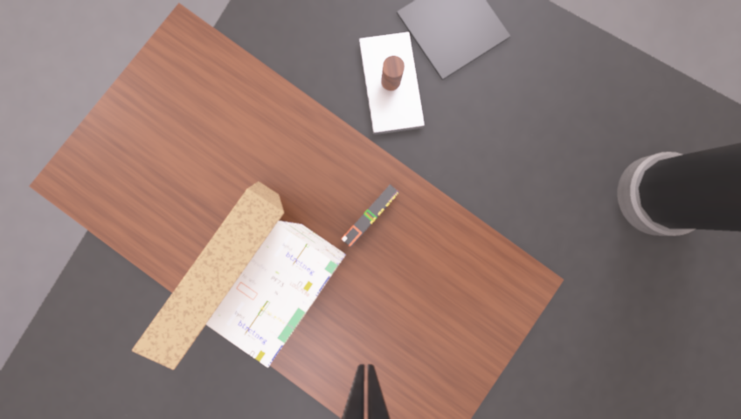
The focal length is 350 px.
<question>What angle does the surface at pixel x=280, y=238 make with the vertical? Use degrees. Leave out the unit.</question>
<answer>90</answer>
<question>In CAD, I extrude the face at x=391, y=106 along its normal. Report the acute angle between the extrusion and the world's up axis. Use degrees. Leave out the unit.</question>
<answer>0</answer>
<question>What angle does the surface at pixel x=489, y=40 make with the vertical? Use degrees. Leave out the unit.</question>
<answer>90</answer>
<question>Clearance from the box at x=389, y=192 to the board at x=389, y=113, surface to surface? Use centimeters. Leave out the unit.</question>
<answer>6</answer>
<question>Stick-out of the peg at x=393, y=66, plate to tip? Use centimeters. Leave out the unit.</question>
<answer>3</answer>
